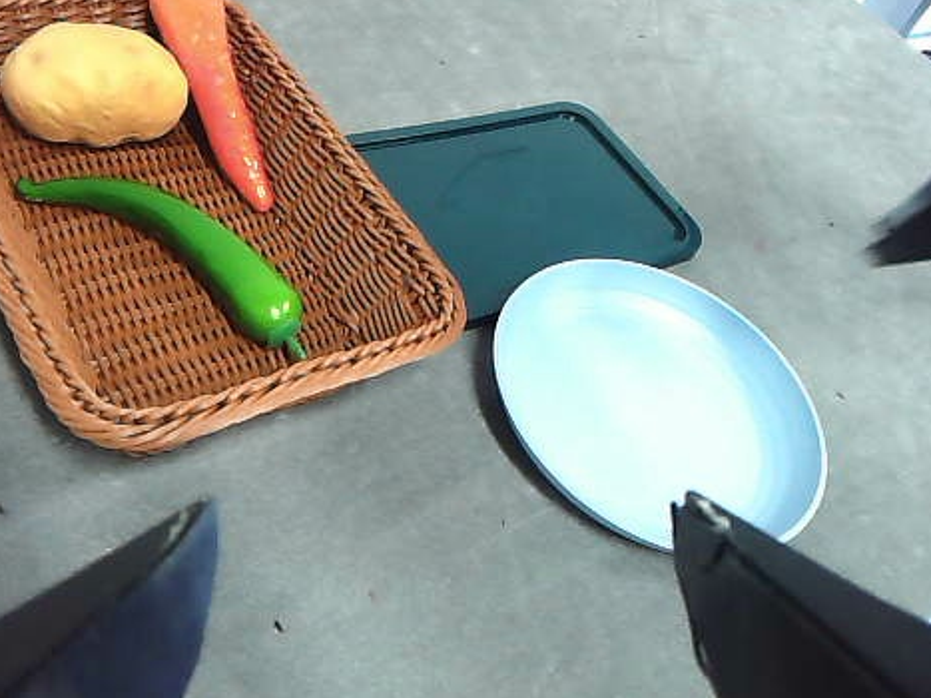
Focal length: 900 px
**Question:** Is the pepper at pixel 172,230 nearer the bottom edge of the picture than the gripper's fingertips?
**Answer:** no

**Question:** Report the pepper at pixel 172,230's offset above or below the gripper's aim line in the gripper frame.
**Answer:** 0.033 m down

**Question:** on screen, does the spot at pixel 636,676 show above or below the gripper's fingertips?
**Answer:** below

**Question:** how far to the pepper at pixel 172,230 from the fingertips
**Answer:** roughly 0.355 m

